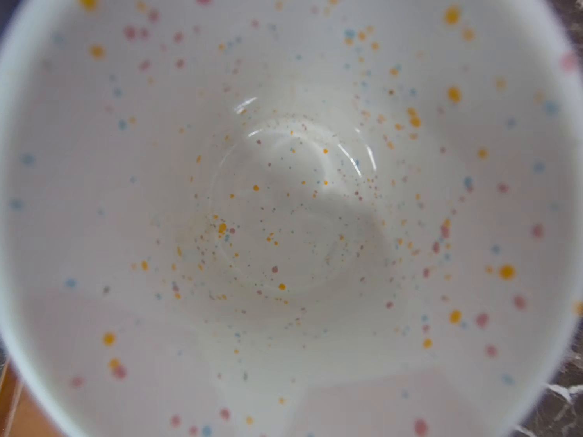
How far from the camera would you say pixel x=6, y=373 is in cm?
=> 22.8
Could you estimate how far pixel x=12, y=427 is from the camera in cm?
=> 23.2
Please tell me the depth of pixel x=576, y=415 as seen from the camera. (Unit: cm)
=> 22.4
